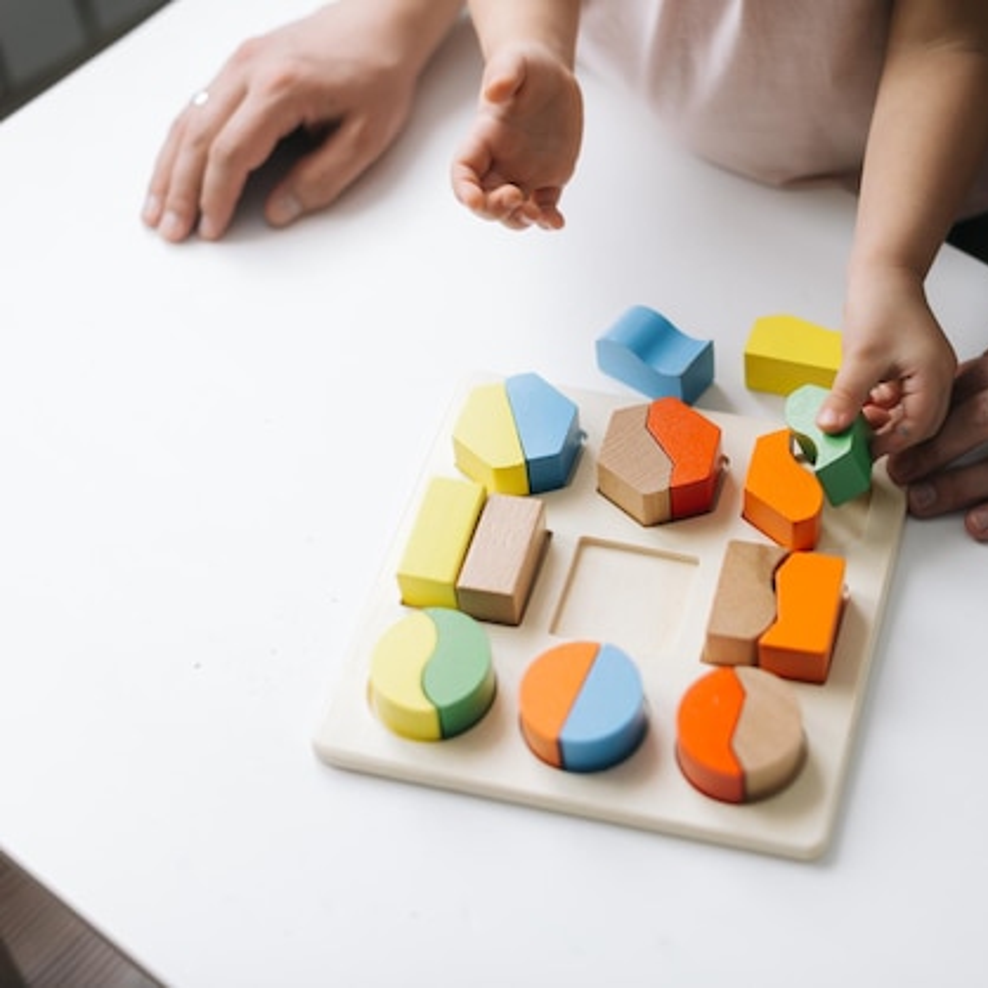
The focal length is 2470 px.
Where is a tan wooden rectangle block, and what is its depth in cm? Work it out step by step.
Location: (502, 559)
Edges: (485, 620), (521, 497)
Apparent size = √((521 − 485)² + (620 − 497)²) = 128 px
Actual size ≈ 4.8 cm
Depth = focal length × actual size ÷ apparent size = 2470 × 4.8 ÷ 128 = 92.6 cm
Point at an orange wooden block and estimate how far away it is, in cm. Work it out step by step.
Location: (741, 736)
Edges: (733, 667), (745, 802)
Apparent size = √((745 − 733)² + (802 − 667)²) = 136 px
Actual size ≈ 4.8 cm
Depth = focal length × actual size ÷ apparent size = 2470 × 4.8 ÷ 136 = 87.2 cm
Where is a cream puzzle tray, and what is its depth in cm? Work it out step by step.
Location: (660, 644)
Edges: (329, 705), (882, 611)
Apparent size = √((882 − 329)² + (705 − 611)²) = 561 px
Actual size ≈ 21.0 cm
Depth = focal length × actual size ÷ apparent size = 2470 × 21.0 ÷ 561 = 92.5 cm
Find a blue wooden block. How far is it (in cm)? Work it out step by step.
Location: (603, 715)
Edges: (585, 771), (625, 653)
Apparent size = √((625 − 585)² + (771 − 653)²) = 125 px
Actual size ≈ 4.5 cm
Depth = focal length × actual size ÷ apparent size = 2470 × 4.5 ÷ 125 = 88.9 cm
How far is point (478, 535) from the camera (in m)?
0.94
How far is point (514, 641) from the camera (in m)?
0.93
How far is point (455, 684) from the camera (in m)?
0.89
